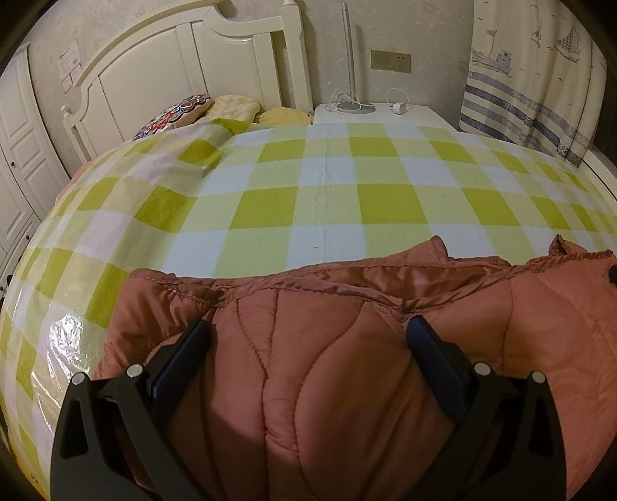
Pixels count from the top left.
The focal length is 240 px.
- Which of these two is further from the camera: the point at column 205, row 108, the point at column 174, row 153? Return JSON.
- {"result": "point at column 205, row 108"}
- How far off is the white headboard at pixel column 185, row 77 from whoever took this picture? Answer in m. Return JSON.
- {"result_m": 0.746}
- Point to the green-and-white checked cover. Return JSON.
- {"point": [328, 200]}
- Please tell me the depth of the rust-orange quilted jacket at pixel column 328, row 347 as seen from the camera. Answer in m. Return JSON.
- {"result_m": 0.091}
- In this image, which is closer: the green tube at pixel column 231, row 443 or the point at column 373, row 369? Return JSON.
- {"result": null}
- Which object lies further away from the lens, the point at column 141, row 197 or the point at column 324, row 246? Return JSON.
- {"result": "point at column 141, row 197"}
- Of the white nightstand at pixel column 378, row 114 and the point at column 162, row 390, which has the smaller depth? Return JSON.
- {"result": "point at column 162, row 390"}
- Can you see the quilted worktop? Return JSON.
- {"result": false}
